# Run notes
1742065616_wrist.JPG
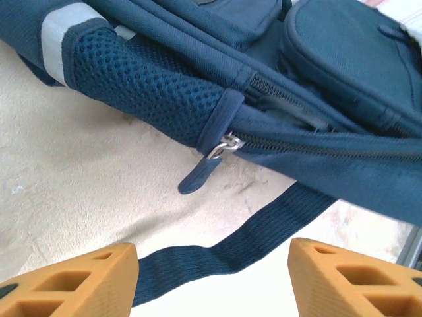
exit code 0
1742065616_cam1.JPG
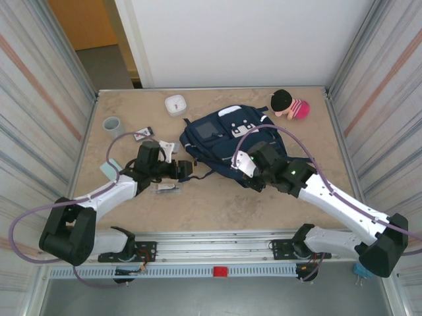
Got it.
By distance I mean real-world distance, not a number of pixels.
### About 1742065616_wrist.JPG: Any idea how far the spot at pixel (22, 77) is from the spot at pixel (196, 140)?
126 millimeters

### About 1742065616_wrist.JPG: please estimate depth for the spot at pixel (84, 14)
110 millimeters

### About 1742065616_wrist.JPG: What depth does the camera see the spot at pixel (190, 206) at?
206 millimeters

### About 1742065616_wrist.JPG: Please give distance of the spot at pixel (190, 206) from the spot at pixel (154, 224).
33 millimeters

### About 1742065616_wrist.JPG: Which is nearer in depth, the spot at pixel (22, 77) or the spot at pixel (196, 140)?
the spot at pixel (196, 140)

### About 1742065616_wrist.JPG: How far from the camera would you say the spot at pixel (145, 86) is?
114 millimeters

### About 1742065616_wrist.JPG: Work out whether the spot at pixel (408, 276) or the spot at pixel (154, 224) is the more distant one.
the spot at pixel (154, 224)

